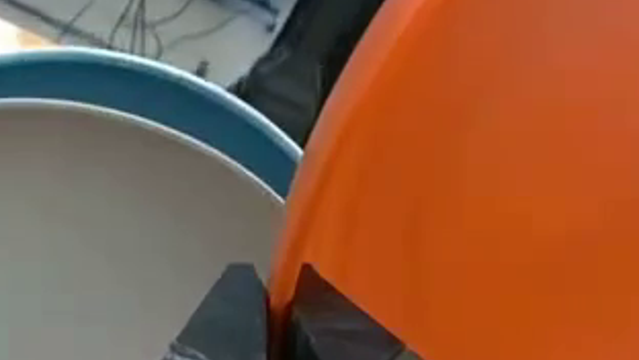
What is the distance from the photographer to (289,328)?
85mm

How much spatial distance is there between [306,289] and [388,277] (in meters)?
0.035

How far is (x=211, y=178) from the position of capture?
245 mm

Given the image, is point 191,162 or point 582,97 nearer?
point 582,97

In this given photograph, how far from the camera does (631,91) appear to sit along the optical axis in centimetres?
12.9

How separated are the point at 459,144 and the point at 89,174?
0.531 feet

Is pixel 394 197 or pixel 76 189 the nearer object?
pixel 394 197

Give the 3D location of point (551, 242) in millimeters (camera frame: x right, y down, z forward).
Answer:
(45, 12, 140)

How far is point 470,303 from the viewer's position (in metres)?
0.140

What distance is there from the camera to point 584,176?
136 mm

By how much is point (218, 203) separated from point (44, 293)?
8.3 cm

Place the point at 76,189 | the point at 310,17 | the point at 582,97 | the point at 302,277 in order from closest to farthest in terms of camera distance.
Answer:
1. the point at 302,277
2. the point at 582,97
3. the point at 76,189
4. the point at 310,17

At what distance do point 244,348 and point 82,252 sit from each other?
0.652 ft

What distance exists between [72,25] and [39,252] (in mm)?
2408

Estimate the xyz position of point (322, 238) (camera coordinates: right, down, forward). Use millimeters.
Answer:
(0, 10, 112)

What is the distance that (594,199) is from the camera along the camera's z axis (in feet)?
0.457

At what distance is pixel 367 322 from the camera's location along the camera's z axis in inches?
3.30

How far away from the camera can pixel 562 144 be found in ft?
0.425

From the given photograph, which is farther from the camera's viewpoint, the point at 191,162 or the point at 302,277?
the point at 191,162

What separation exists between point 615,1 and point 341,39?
56.1 cm

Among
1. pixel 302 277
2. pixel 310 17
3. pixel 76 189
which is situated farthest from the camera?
pixel 310 17

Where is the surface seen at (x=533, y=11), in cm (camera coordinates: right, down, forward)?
(3.3, -2.7, 11.1)

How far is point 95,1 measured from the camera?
2.694m
